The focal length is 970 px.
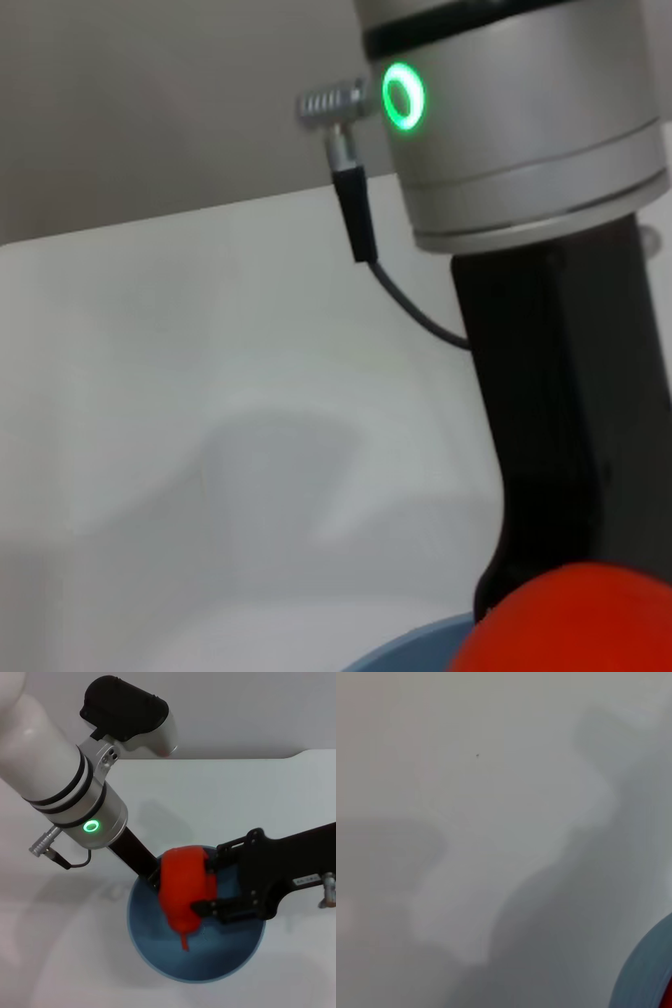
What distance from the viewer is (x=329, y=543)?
0.45 metres

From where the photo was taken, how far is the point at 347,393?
524mm

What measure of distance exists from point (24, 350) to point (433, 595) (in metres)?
0.31

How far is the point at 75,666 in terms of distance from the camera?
1.361ft

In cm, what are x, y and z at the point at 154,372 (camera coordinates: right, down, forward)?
(-10.4, 2.1, 55.7)

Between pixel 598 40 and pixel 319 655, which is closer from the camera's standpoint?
pixel 598 40

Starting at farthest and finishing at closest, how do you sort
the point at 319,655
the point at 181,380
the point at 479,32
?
the point at 181,380, the point at 319,655, the point at 479,32

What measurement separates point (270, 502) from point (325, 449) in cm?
4.2

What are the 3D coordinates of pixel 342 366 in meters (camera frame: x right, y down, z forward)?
(0.004, 0.017, 0.541)

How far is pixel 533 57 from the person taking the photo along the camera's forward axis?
22.8 centimetres

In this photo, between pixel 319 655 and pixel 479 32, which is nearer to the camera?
pixel 479 32

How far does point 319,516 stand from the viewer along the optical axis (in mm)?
461

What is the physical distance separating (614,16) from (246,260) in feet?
1.37

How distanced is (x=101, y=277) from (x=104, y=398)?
122 millimetres

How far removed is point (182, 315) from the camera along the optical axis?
59.5 cm

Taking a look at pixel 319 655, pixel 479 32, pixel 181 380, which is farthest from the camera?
pixel 181 380

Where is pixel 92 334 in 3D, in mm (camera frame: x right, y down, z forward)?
(-148, -1, 594)

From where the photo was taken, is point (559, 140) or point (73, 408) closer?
point (559, 140)

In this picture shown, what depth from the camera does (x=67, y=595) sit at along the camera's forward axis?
444 mm

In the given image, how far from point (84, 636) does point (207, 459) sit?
10.8cm

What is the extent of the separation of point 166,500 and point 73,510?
47 millimetres

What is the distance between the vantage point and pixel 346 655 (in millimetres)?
397

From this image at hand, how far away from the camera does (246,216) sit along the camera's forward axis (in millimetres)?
672
